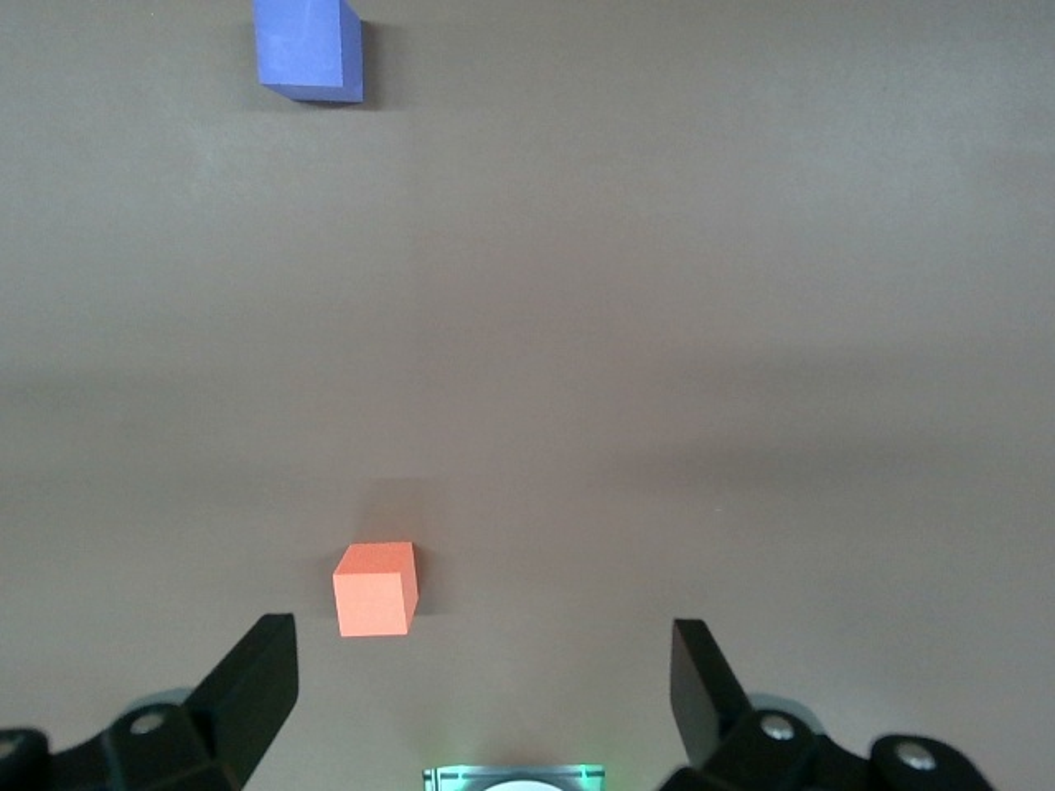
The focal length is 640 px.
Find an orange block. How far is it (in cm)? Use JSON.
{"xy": [375, 580], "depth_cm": 55.8}
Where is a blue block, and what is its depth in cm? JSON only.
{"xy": [309, 40], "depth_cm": 44.1}
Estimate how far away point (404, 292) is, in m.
0.549
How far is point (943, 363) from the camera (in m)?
0.573
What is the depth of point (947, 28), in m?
0.501
